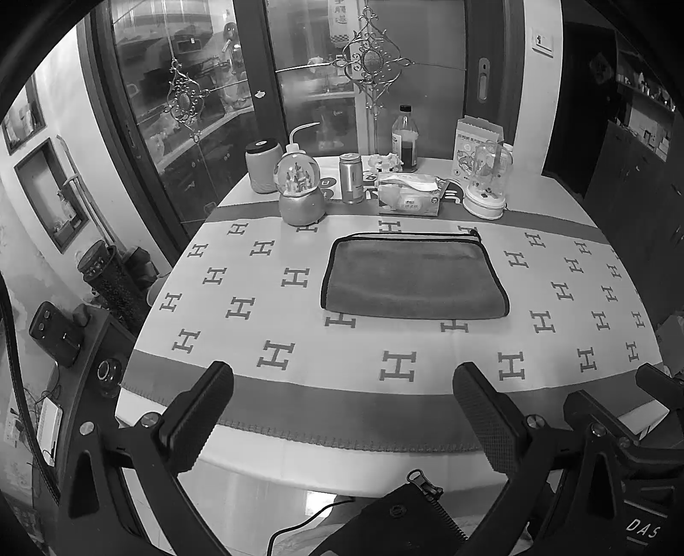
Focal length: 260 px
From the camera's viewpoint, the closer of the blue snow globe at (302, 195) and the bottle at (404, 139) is the blue snow globe.
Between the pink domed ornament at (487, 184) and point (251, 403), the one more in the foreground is point (251, 403).
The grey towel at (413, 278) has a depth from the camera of 0.427 metres.
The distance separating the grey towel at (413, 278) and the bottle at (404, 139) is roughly 0.433 metres.
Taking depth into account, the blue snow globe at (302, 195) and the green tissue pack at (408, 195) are 0.221 metres apart.
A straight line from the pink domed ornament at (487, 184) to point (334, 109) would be 0.553 metres long.
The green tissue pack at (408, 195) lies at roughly 0.513 metres from the camera.
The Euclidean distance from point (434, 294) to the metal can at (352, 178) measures 0.325 metres.
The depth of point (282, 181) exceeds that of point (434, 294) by 0.087 metres.
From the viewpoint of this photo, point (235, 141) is 0.853 metres away.
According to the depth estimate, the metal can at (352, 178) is 0.553 metres from the camera.
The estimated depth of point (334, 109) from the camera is 0.720 metres.
